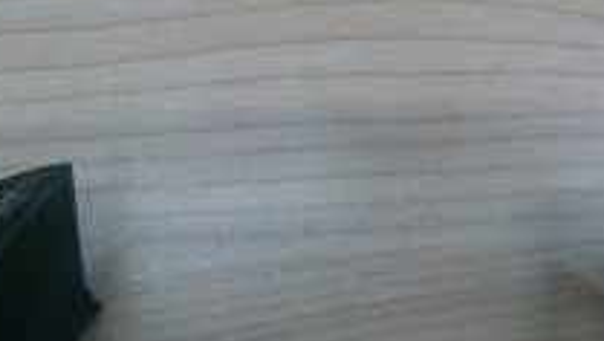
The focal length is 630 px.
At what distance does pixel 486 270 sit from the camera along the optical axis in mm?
101

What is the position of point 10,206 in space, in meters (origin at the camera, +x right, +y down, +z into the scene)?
(-0.035, 0.004, 0.073)

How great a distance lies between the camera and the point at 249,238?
0.102 meters

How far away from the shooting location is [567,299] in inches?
3.90

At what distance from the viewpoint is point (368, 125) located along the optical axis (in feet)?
0.368

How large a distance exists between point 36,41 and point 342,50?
58mm

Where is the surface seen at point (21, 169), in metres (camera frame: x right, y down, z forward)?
(-0.048, 0.000, 0.107)

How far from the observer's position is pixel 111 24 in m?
0.121

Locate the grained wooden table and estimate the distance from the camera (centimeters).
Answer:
(302, 7), 12.4 centimeters

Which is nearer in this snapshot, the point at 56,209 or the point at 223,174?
the point at 56,209

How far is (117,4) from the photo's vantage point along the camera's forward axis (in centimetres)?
12.3

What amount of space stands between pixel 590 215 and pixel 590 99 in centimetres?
2.3

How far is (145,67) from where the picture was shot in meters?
0.116

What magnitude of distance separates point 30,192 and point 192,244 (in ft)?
0.101

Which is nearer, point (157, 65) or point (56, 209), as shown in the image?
point (56, 209)

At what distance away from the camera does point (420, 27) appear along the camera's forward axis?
0.403 ft

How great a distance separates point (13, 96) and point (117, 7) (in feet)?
0.088
